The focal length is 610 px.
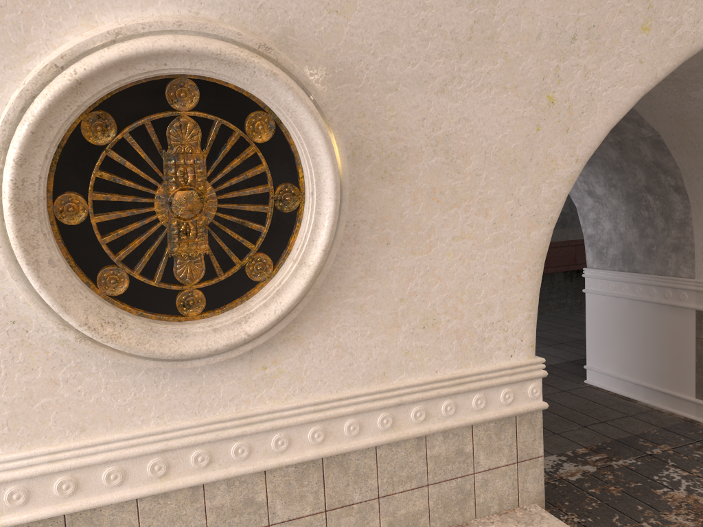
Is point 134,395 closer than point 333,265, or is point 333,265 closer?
point 134,395

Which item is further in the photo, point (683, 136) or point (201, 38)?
point (683, 136)

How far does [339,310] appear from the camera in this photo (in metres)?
2.54

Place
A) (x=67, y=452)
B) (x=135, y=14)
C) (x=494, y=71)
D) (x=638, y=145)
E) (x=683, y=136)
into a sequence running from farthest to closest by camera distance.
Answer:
(x=638, y=145) > (x=683, y=136) > (x=494, y=71) > (x=67, y=452) > (x=135, y=14)

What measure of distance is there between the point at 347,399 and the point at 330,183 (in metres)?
0.95

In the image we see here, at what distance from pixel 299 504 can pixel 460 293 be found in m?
1.15

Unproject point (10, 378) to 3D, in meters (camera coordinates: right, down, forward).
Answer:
(-1.18, 0.40, 2.11)

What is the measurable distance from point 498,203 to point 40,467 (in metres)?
2.09

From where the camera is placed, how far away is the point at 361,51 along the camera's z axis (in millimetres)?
2158

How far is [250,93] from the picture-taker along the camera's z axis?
6.79ft

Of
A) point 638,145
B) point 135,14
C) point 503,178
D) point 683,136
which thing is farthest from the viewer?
point 638,145

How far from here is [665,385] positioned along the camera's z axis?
5560 mm

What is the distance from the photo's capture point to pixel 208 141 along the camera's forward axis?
2095 mm

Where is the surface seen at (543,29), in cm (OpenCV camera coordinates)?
(75, -91, 237)

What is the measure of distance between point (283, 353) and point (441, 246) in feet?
2.69

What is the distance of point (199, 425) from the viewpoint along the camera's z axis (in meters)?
2.37

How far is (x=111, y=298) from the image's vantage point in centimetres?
216

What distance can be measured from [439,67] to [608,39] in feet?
2.56

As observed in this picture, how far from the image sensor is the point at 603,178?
5829 millimetres

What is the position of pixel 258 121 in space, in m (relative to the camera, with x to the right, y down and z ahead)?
(-0.32, -0.50, 2.13)

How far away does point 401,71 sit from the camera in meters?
2.26

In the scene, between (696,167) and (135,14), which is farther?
(696,167)

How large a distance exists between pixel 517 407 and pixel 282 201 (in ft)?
5.14
